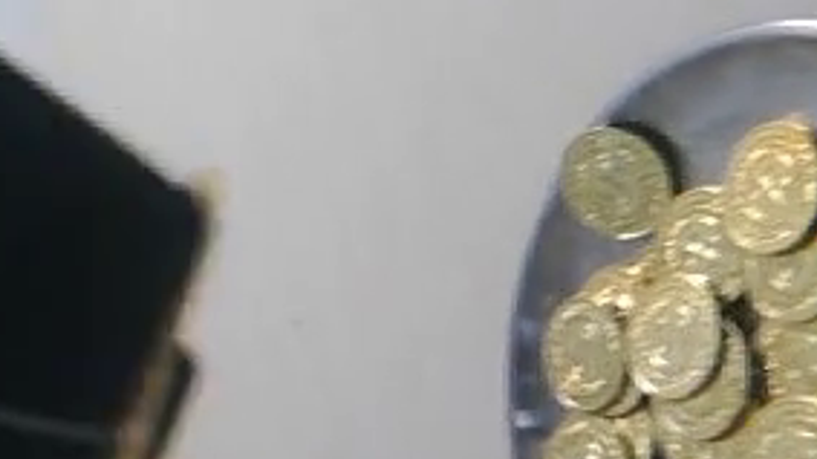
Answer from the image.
<question>In this image, is the gold coin located at (619, 180) narrower than 2 cm? Return a boolean.</question>
<answer>False</answer>
